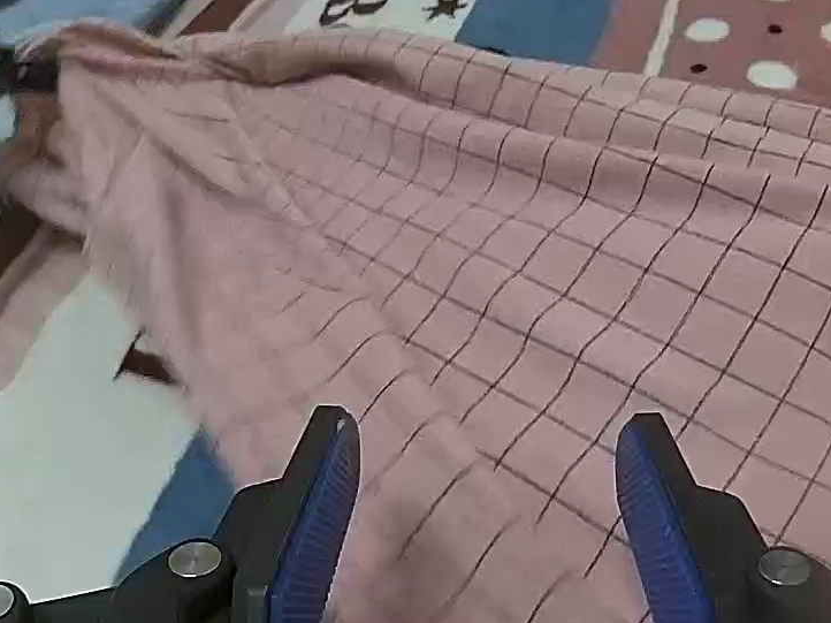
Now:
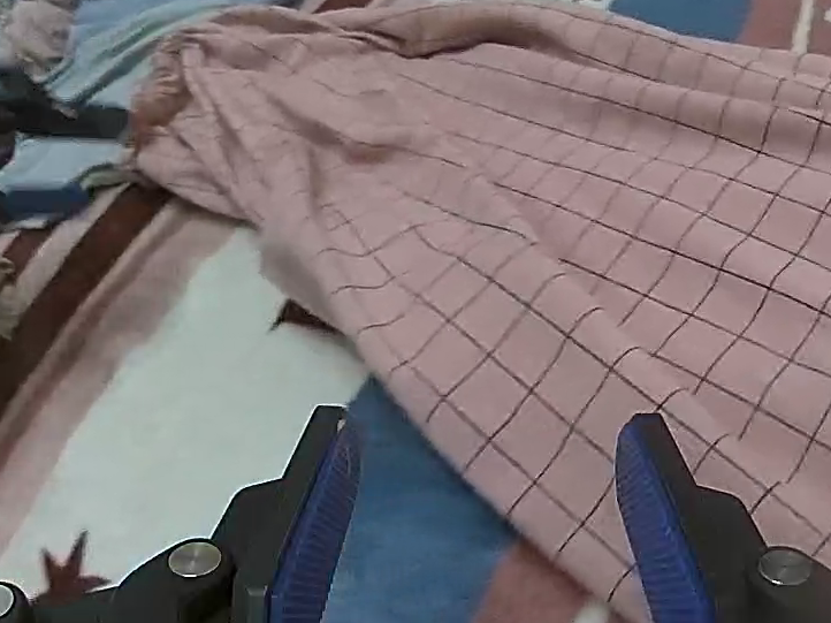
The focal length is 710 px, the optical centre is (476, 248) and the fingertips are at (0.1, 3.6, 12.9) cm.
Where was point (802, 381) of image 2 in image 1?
[603, 467]
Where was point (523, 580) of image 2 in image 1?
out of view
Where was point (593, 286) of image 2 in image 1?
[404, 349]
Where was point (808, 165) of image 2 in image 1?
[636, 213]
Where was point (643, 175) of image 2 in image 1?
[461, 224]
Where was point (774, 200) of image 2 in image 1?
[594, 255]
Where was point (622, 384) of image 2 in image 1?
[420, 456]
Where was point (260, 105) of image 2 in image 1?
[124, 131]
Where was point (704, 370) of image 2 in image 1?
[501, 450]
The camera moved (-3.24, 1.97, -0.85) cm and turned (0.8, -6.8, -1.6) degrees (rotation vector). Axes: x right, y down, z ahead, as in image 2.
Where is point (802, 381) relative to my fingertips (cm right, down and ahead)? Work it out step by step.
Match in image 1: (603, 467)
Lens distortion: too large to triangulate
Estimated depth ≈ 15.8 cm
Right of the camera ≈ 8.0 cm
Down from the camera ≈ 3.3 cm
Offset = (right, down, depth) - fingertips = (8.0, 3.3, 15.8) - (0.1, 3.6, 12.9) = (7.9, -0.3, 2.9) cm
Between the fingers? no
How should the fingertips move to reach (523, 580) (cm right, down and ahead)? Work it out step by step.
Match in image 1: out of view, so can't triangulate
Estimated depth ≈ 16.4 cm
Right of the camera ≈ 1.2 cm
Down from the camera ≈ 8.3 cm
Offset = (right, down, depth) - fingertips = (1.2, 8.3, 16.4) - (0.1, 3.6, 12.9) = (1.1, 4.7, 3.5) cm
Between the fingers? no
